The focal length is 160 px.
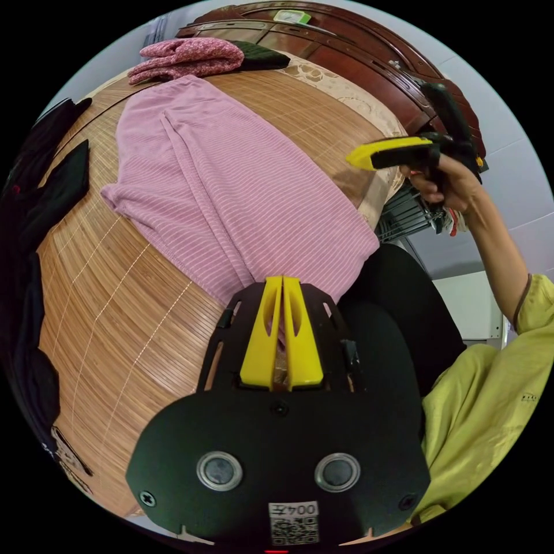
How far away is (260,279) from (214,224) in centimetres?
9.5

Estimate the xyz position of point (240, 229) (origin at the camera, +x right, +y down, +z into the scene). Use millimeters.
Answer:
(-48, -68, 201)

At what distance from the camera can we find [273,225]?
0.719 feet

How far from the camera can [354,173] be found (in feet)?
1.11

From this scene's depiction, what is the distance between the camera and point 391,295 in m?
0.29

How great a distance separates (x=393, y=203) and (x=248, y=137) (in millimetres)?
995

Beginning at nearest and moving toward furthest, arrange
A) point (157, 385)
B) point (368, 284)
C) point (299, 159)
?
point (157, 385)
point (299, 159)
point (368, 284)

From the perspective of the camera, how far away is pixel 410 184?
2.059 ft

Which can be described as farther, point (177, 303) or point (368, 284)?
point (368, 284)

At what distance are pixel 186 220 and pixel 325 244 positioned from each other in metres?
0.21

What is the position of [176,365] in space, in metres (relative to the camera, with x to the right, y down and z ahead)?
(-0.136, 0.110, 0.176)

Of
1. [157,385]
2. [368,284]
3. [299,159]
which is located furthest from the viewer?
[368,284]

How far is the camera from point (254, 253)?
0.20 meters

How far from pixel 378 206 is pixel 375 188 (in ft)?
0.19

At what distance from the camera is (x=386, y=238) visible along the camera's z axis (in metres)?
1.07

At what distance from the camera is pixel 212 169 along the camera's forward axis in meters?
0.20

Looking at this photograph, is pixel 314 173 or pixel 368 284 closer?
pixel 314 173

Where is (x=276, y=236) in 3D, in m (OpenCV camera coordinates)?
(-0.003, -0.062, 0.217)

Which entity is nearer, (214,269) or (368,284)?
(214,269)

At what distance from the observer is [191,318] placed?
19.4 centimetres

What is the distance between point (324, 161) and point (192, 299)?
0.39 metres

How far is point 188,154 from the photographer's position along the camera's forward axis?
198mm

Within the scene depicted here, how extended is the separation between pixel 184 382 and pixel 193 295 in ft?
0.40
